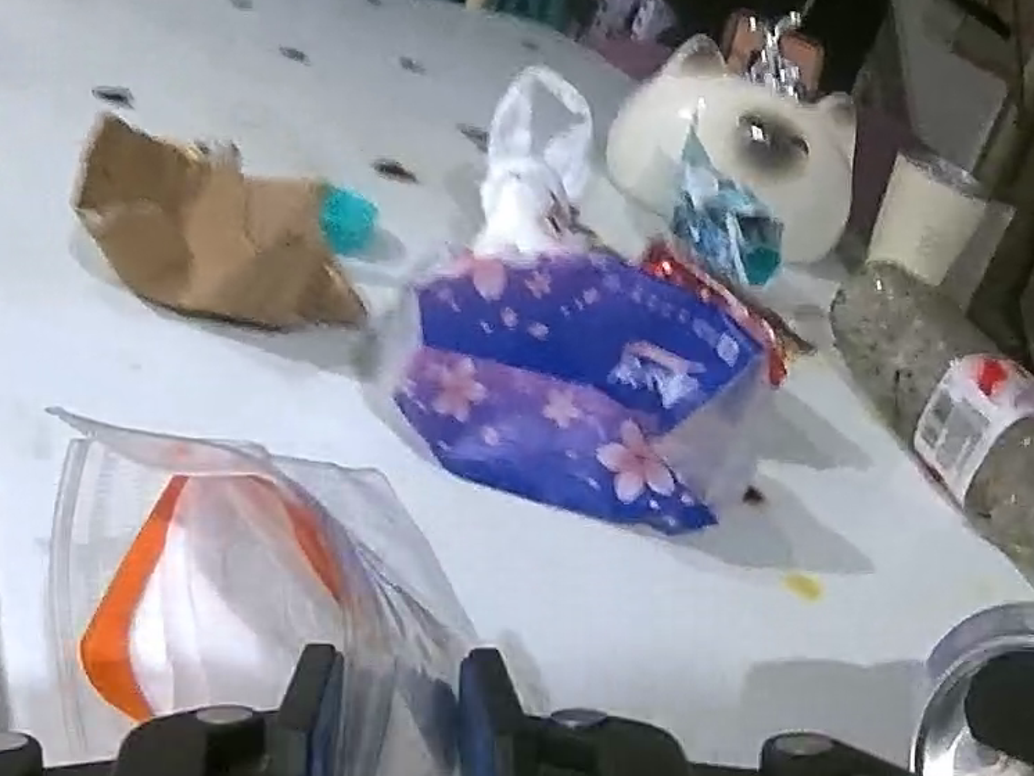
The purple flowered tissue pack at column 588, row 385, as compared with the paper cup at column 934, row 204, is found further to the left in the image.
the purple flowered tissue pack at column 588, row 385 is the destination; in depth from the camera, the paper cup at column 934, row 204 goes closer
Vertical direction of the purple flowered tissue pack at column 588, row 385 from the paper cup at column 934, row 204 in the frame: down
